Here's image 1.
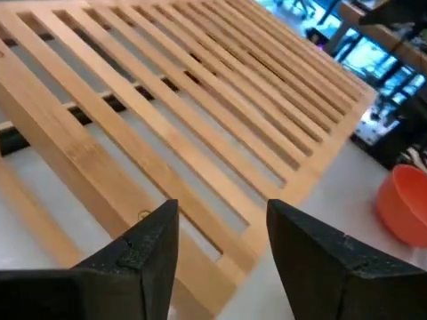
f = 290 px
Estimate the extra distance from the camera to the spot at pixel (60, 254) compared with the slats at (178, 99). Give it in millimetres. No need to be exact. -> 59 mm.
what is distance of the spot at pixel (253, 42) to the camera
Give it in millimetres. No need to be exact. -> 351 mm.
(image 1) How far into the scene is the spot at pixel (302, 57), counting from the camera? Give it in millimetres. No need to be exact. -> 382 mm.
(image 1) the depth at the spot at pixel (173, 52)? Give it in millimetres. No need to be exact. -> 254 mm.
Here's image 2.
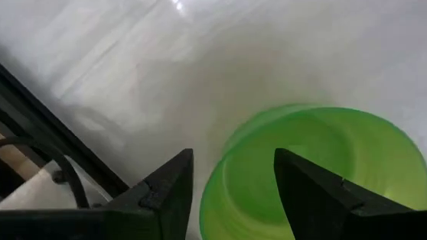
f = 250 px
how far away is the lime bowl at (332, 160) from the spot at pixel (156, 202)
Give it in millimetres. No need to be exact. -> 144 mm.
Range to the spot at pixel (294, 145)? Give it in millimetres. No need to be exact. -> 166 mm.
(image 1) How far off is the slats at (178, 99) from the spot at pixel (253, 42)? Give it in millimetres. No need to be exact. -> 183 mm.
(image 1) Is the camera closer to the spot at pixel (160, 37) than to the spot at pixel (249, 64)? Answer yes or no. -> Yes.
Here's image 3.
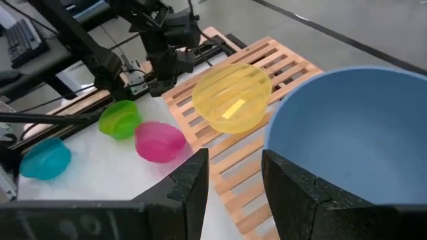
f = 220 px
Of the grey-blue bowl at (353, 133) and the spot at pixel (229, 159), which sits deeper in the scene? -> The spot at pixel (229, 159).
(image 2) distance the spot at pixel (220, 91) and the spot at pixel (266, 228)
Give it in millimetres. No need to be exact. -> 104 mm.
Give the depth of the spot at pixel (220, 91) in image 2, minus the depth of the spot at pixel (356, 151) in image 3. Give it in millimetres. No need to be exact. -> -42 mm.
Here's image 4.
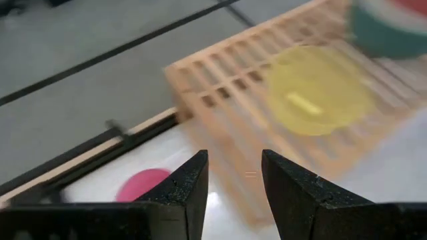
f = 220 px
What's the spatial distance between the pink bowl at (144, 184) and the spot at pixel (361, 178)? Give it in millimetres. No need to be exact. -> 411 mm.
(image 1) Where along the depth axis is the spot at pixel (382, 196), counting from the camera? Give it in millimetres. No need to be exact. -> 506 mm.
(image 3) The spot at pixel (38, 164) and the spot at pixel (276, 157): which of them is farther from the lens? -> The spot at pixel (38, 164).
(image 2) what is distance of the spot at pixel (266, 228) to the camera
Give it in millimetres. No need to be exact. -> 179 mm.
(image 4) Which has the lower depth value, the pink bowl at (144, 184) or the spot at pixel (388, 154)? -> The pink bowl at (144, 184).
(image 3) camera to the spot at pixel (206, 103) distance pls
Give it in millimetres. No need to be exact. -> 352 mm.
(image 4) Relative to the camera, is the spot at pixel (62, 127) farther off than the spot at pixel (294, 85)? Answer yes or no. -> Yes.
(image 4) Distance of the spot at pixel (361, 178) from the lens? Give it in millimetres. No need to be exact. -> 420 mm.
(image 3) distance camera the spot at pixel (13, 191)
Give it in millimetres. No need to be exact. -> 586 mm.
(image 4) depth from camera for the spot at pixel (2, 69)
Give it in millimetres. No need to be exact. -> 1638 mm.
